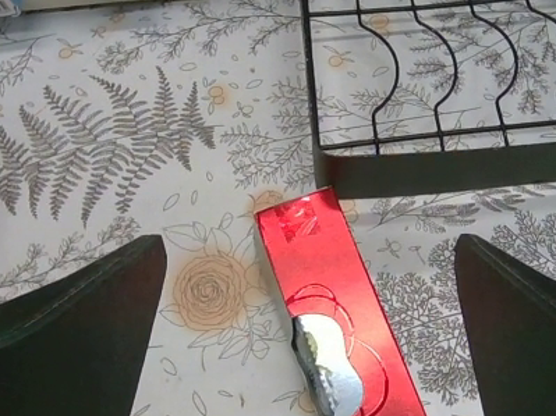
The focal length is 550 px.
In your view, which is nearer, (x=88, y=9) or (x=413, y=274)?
(x=413, y=274)

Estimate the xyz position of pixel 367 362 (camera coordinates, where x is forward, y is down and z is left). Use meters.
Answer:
(0.237, 0.066, -0.039)

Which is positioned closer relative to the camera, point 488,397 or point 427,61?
point 488,397

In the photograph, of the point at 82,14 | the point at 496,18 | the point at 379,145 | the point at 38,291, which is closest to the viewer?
the point at 38,291

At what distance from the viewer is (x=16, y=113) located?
348mm

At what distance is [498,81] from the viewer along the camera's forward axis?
0.330m

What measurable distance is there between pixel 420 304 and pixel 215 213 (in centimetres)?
12.4

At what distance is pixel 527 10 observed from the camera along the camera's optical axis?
1.134 feet

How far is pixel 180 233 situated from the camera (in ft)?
1.029

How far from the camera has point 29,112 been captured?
1.142 ft

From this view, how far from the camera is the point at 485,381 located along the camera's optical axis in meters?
0.124

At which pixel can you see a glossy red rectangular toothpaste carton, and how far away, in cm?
[347,383], 23.4 cm

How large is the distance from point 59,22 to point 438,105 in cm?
25.6

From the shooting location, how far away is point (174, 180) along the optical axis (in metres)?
0.325

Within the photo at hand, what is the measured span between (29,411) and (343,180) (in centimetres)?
19.5

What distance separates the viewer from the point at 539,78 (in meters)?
0.328

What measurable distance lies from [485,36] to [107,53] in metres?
0.246

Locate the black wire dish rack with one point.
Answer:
(521, 166)

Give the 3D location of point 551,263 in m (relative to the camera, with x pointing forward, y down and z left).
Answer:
(0.290, 0.031, -0.149)
